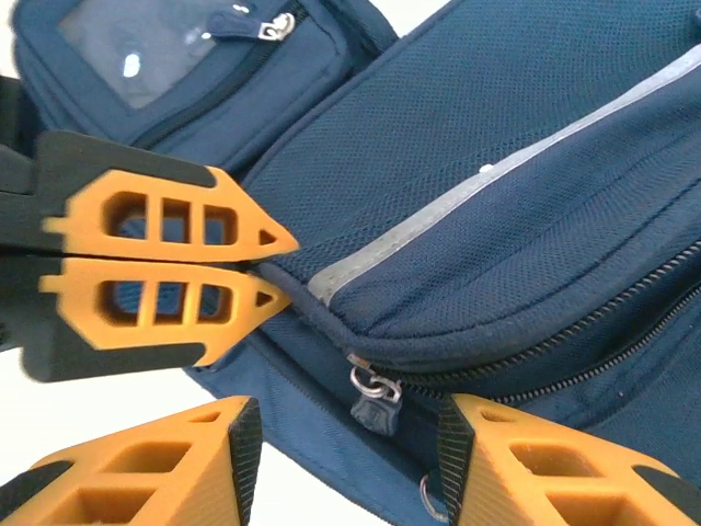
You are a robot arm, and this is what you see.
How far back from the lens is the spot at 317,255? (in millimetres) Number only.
122
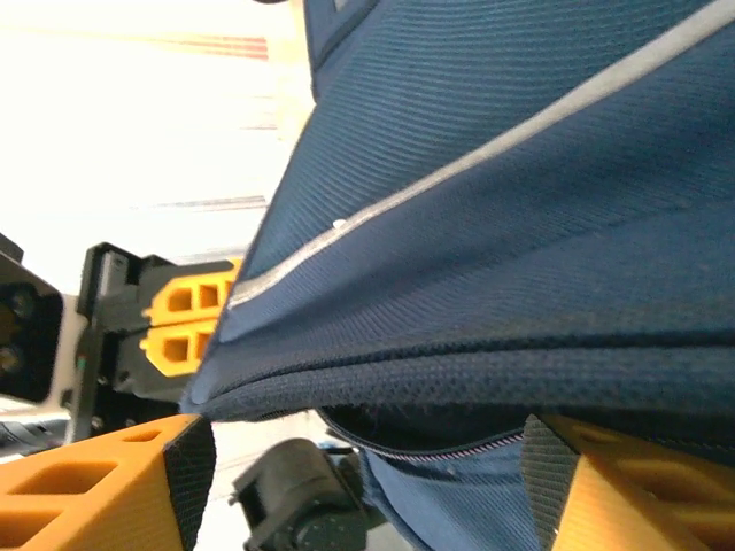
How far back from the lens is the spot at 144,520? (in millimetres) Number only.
68
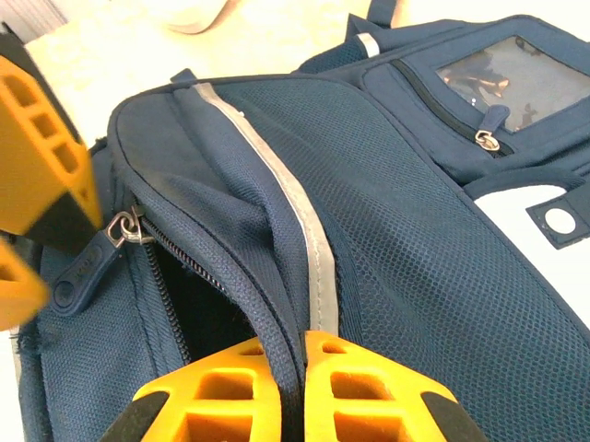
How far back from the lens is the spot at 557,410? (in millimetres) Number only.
123
